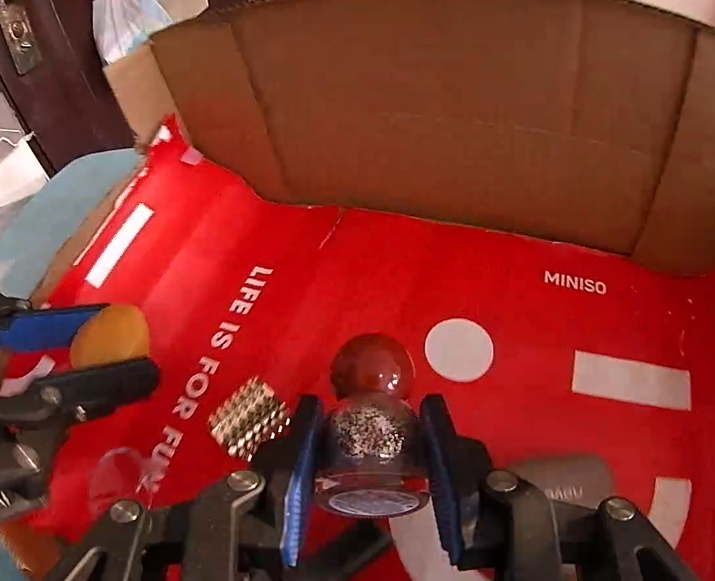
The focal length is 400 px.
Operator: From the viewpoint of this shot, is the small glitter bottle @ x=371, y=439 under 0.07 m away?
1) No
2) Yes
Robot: 1
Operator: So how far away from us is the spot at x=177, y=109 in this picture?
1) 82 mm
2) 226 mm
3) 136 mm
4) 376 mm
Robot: 2
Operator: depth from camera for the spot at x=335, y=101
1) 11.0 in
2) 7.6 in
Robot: 2
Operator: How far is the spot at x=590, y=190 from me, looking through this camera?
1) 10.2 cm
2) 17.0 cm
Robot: 2
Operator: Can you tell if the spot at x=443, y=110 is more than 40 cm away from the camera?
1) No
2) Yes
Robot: 1
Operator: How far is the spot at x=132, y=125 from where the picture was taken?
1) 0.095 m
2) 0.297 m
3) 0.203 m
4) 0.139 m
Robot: 3
